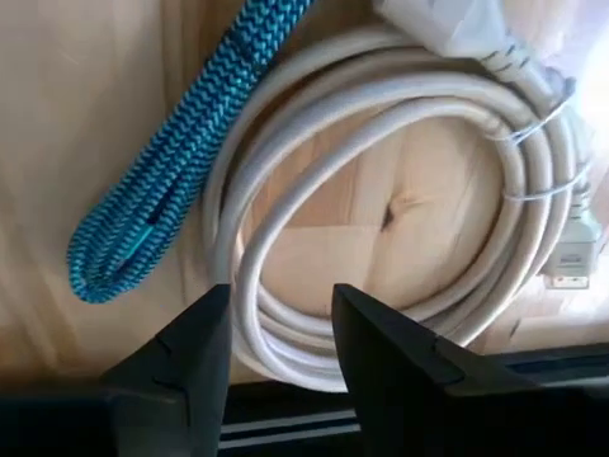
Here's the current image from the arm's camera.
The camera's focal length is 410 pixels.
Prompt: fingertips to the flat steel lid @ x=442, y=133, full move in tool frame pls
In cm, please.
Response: This photo doesn't show any flat steel lid.

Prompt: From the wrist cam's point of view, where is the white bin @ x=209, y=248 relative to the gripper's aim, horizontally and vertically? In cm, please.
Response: I don't see the white bin anywhere in the frame.

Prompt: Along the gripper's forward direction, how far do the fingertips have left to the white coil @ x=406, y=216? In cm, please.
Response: 6.4 cm

